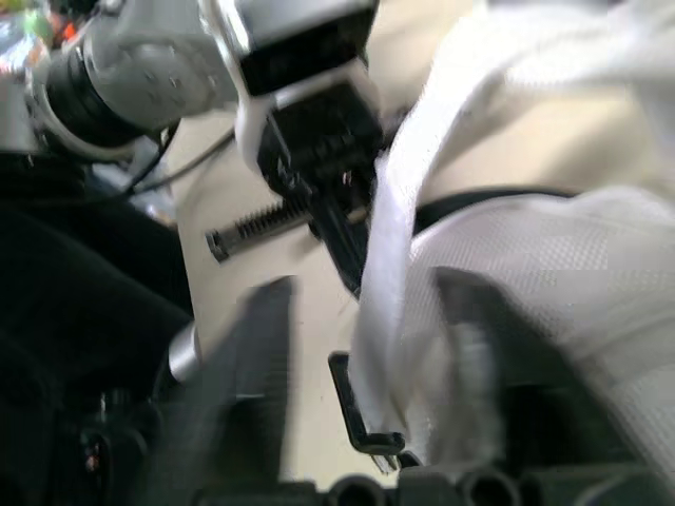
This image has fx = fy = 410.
> Along the viewing direction, how far away is the surface at x=10, y=119 in cm?
23.2 cm.
> Does the surface at x=368, y=381 fall at a range of less than 4 cm from the camera?
No.
> Answer this for the image: the surface at x=510, y=374 closer to the camera than the surface at x=489, y=241?
Yes.
> Let me check the distance from the surface at x=615, y=60 to the surface at x=489, y=241. Give it in cm.
They're about 5.1 cm apart.
> How far from the camera would you say the surface at x=552, y=258 is in cm?
It's roughly 10.5 cm from the lens.
> Let me know the depth of the surface at x=615, y=60. Give it in cm.
The surface at x=615, y=60 sits about 9.3 cm away.
